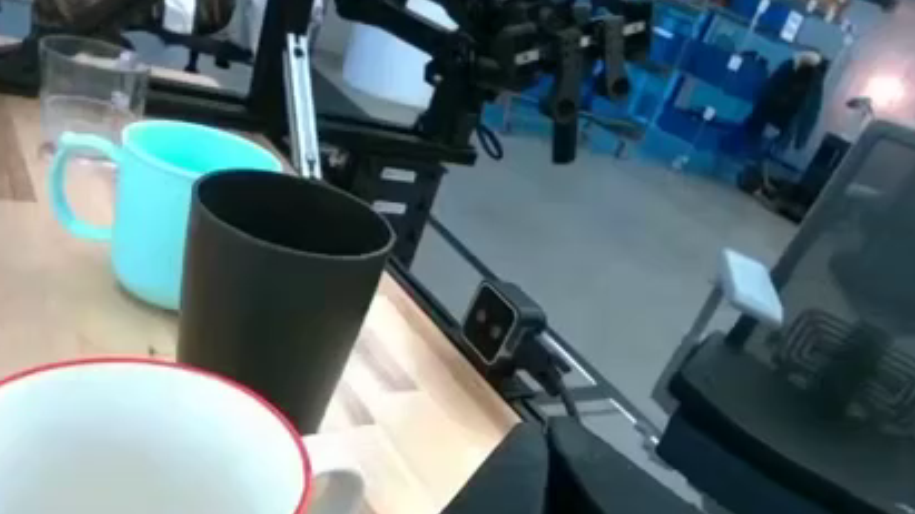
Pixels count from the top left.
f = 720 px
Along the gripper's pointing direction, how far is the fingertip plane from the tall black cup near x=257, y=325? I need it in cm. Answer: 15.0
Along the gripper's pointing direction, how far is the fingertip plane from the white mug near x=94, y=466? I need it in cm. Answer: 7.1
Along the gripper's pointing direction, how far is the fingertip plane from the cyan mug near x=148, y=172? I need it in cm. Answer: 28.6
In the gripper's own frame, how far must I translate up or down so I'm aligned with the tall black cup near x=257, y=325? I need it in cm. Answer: down: 3.5
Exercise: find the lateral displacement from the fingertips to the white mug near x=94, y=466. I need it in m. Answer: left: 0.113
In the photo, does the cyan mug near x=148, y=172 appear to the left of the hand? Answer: yep
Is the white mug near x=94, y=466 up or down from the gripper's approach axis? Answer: down
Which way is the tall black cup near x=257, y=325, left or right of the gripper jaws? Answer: left
